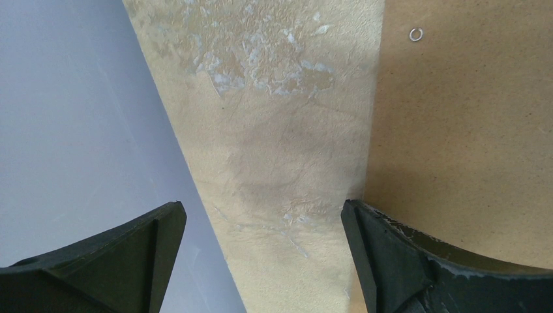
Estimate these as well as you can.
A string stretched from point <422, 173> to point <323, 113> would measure 5.4 cm.
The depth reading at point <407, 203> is 13.7 cm.
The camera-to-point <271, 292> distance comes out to 22.1 cm.
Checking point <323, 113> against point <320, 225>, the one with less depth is point <323, 113>.
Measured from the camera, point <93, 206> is 19.4 cm away.
